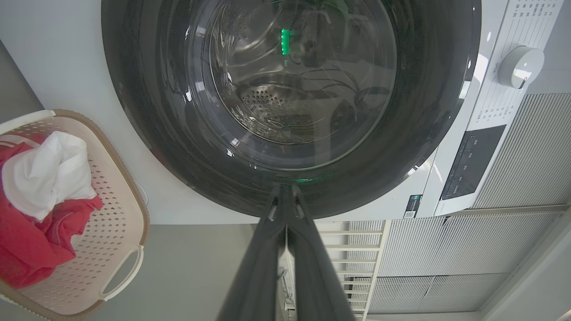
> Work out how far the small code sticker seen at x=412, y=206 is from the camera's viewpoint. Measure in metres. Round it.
0.45 m
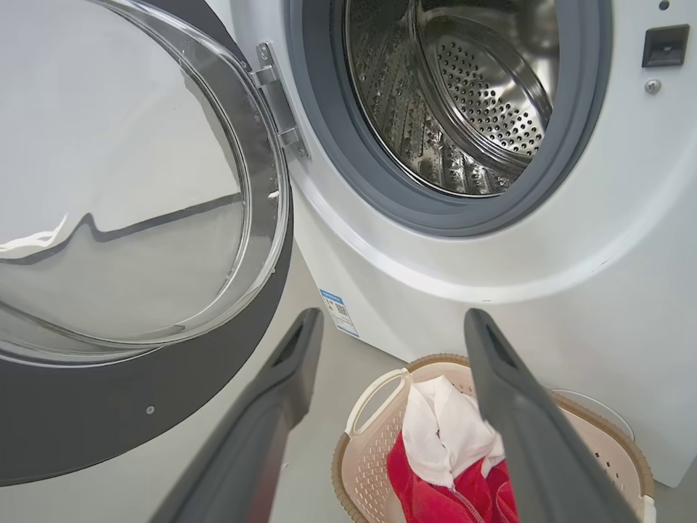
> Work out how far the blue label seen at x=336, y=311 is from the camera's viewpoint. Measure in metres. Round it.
0.74 m
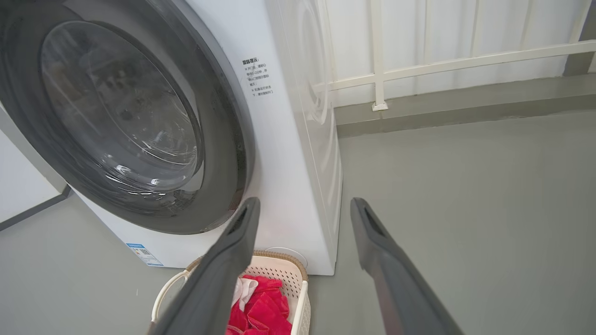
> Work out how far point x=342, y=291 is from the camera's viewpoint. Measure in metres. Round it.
0.54 m
